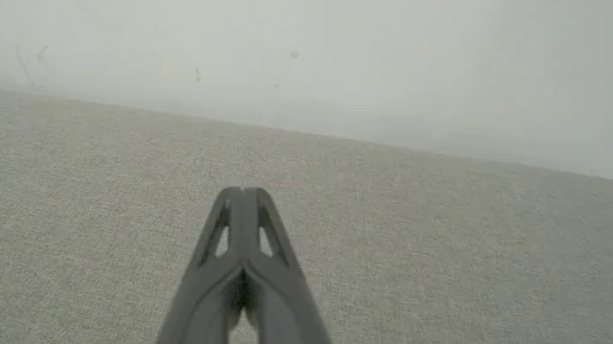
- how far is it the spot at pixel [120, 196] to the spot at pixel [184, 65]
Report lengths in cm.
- Around 29.0cm, point to point.
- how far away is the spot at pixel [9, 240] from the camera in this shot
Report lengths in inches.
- Close to 10.7in.
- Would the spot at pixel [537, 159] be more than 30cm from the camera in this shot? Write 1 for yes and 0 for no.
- 1
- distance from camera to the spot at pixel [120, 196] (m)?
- Somewhere near 0.327m.
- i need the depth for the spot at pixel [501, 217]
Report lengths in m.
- 0.400m.
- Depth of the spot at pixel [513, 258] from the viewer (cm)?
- 35.4cm or so.
